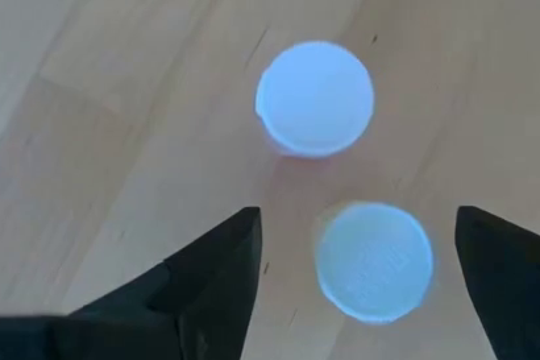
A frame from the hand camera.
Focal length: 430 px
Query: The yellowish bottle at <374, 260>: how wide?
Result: 2.5 centimeters
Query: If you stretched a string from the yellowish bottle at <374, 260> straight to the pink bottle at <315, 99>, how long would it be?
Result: 3.8 centimeters
